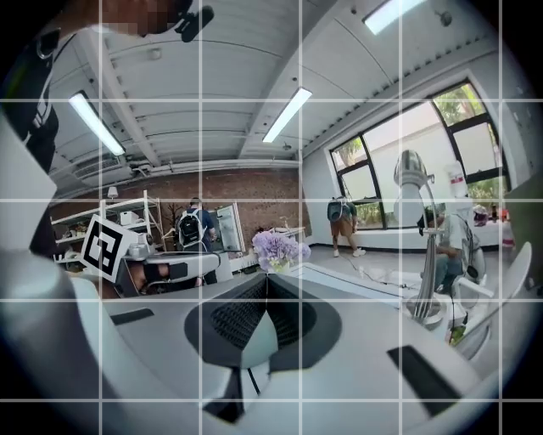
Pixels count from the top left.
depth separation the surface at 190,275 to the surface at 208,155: 2.64 m
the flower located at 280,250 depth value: 0.34 m
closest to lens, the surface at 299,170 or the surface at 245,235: The surface at 245,235
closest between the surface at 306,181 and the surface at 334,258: The surface at 334,258
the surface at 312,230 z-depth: 3.82 m
